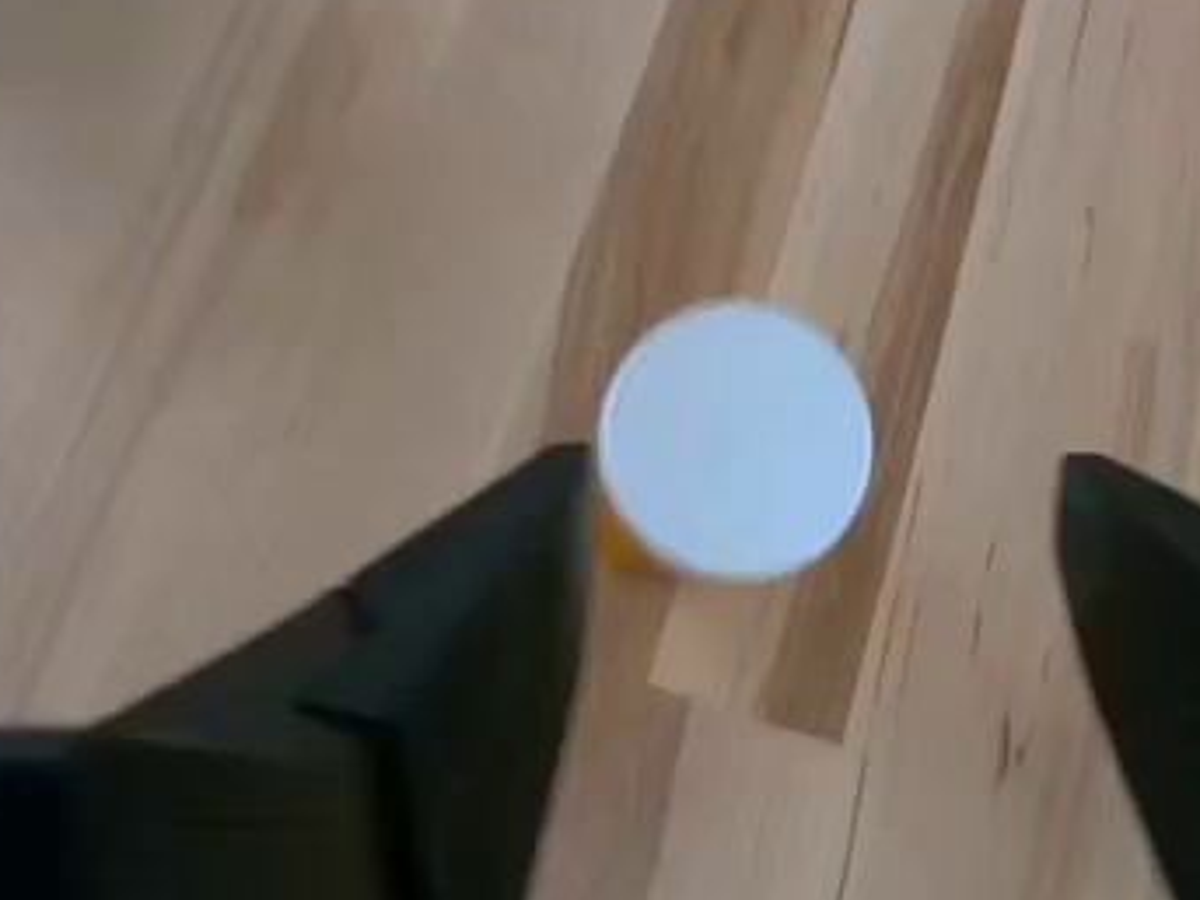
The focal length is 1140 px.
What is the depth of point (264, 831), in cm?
4.6
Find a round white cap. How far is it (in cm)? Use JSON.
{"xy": [736, 414], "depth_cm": 18.4}
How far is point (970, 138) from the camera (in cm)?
28.7
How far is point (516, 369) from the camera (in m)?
0.243
